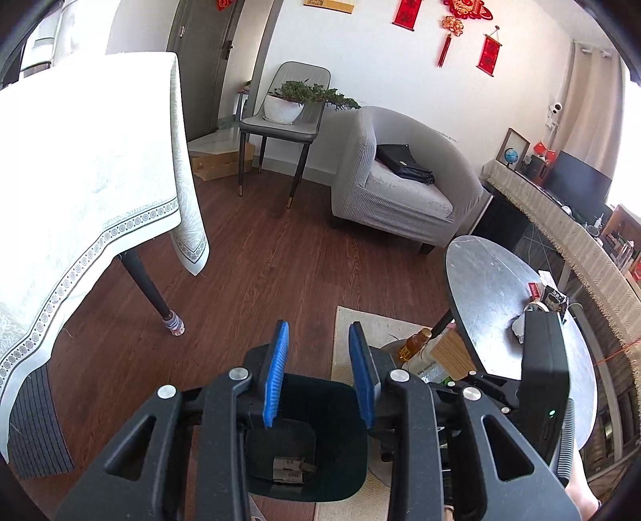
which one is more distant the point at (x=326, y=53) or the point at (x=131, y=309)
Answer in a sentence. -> In this photo, of the point at (x=326, y=53) and the point at (x=131, y=309), the more distant one is the point at (x=326, y=53).
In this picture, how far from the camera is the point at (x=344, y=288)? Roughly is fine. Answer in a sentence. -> The distance between the lens and the point at (x=344, y=288) is 1000 mm.
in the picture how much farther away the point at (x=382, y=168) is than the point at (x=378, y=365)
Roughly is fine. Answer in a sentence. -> Relative to the point at (x=378, y=365), the point at (x=382, y=168) is further back by 1087 mm.
